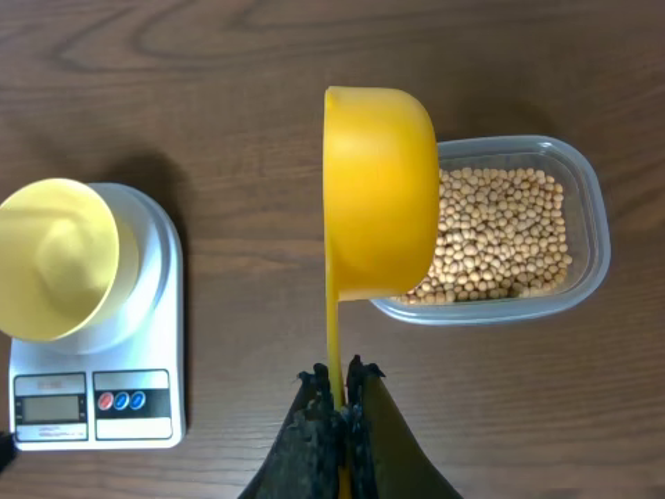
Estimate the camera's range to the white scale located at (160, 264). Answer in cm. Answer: ~35.7 cm
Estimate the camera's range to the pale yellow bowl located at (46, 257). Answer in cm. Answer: ~36.6 cm
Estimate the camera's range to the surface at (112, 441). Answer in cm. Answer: ~35.7 cm
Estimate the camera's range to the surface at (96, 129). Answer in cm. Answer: ~43.1 cm
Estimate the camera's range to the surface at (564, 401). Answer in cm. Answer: ~32.8 cm
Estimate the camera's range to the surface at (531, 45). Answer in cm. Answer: ~38.3 cm
